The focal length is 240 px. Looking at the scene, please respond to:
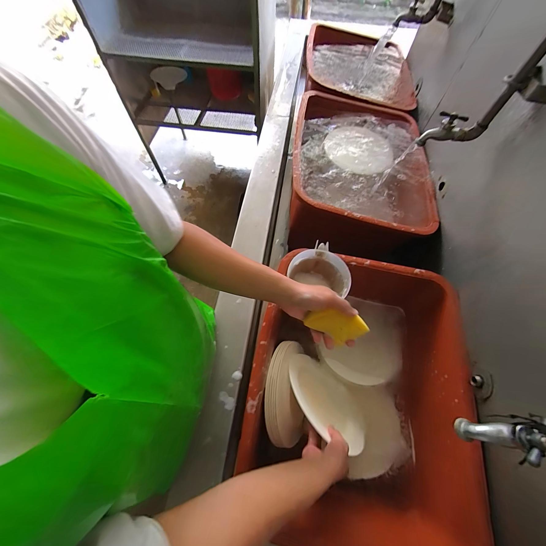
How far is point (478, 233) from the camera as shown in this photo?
570mm

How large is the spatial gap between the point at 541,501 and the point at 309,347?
1.627ft

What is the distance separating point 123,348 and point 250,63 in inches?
56.64

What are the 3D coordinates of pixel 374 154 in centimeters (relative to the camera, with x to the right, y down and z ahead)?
(33.7, -39.1, 79.4)

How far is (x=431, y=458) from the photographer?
52.2cm

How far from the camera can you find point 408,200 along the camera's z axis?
0.714 metres

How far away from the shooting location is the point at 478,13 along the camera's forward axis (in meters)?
0.704

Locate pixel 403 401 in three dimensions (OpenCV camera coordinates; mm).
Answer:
(330, 327, 608)

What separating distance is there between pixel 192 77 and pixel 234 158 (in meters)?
0.546

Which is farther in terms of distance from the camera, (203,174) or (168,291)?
(203,174)

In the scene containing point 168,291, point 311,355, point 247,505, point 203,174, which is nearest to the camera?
point 168,291

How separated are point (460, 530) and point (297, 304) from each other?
0.507m

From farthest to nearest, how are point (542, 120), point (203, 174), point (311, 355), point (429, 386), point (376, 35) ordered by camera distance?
point (203, 174), point (376, 35), point (311, 355), point (429, 386), point (542, 120)

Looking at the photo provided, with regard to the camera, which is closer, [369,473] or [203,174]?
[369,473]

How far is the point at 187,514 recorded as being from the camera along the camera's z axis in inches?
11.18

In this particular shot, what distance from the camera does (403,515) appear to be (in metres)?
0.482

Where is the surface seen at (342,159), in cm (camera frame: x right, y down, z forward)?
(22.4, -36.6, 77.6)

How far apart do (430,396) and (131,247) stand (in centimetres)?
66.7

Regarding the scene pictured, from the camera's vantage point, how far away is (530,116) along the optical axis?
452mm

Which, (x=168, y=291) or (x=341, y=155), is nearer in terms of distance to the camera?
(x=168, y=291)

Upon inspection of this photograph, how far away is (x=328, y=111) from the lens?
877 mm

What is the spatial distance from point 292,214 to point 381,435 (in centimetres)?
65.3

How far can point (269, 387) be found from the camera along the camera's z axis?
53.2cm
